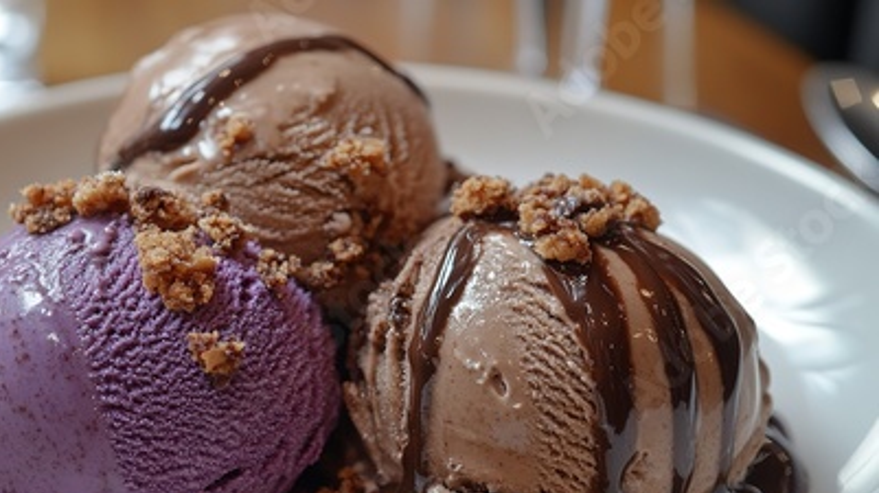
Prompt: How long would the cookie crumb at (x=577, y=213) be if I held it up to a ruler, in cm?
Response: 2.0

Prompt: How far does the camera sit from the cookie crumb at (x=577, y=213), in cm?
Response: 26.4

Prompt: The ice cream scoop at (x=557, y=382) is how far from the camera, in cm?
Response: 25.4

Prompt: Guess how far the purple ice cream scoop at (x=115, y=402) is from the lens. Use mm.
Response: 255

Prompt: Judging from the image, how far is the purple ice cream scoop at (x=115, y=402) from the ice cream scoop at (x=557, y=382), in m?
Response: 0.063

